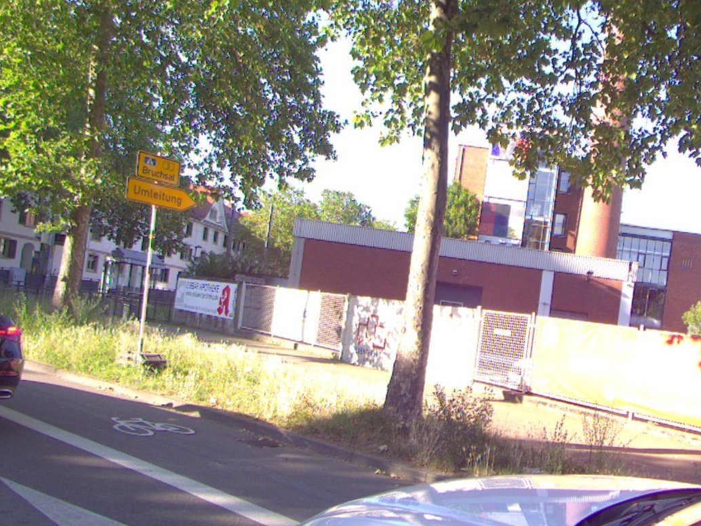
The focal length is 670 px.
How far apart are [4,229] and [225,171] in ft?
156

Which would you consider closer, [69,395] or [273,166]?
[69,395]

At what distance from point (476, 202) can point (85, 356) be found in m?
44.1

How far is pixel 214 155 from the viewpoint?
21673mm

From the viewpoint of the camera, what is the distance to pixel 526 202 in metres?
53.5

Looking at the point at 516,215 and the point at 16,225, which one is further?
the point at 16,225

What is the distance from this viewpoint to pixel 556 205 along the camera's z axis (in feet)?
201

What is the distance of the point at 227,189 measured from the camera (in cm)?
2095

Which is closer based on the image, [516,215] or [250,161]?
[250,161]

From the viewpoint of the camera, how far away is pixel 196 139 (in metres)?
20.8

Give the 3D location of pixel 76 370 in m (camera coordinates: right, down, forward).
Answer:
(-4.15, 1.63, 11.13)

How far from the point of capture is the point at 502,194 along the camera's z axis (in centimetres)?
5382

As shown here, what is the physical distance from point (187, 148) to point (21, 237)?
46.2 meters

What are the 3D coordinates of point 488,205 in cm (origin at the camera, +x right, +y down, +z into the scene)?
(1126, -450, 5394)

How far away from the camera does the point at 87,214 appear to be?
56.8 ft

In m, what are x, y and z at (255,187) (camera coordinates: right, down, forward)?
(-2.58, -2.03, 20.15)

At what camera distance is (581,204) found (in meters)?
54.0

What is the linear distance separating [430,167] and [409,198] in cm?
4768

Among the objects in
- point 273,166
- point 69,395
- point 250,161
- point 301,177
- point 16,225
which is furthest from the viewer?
point 16,225

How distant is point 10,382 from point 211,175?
49.2 ft

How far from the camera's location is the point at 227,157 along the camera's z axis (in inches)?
853

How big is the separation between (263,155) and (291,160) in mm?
1380

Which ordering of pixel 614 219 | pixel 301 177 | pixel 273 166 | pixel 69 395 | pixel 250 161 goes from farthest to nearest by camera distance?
pixel 614 219 → pixel 273 166 → pixel 250 161 → pixel 301 177 → pixel 69 395
